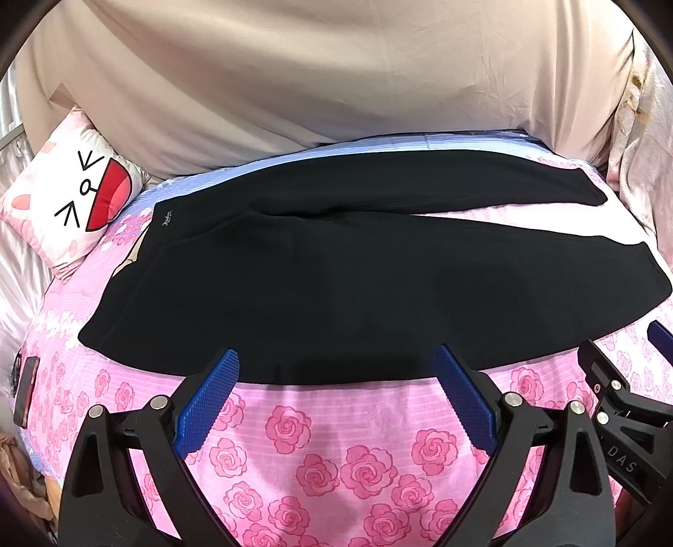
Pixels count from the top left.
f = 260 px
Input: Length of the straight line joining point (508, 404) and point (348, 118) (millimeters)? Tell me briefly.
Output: The 3D distance between point (508, 404) and point (348, 118) comes to 498 millimeters.
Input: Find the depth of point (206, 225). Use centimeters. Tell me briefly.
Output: The distance from the camera to point (206, 225) is 35.5 centimeters.
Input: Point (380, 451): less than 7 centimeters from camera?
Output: no
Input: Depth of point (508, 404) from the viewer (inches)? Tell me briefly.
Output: From where the picture was taken, point (508, 404) is about 2.5 inches away.
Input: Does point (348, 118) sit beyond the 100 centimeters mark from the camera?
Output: no
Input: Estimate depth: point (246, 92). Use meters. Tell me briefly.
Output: The camera sees point (246, 92) at a depth of 0.357 meters.
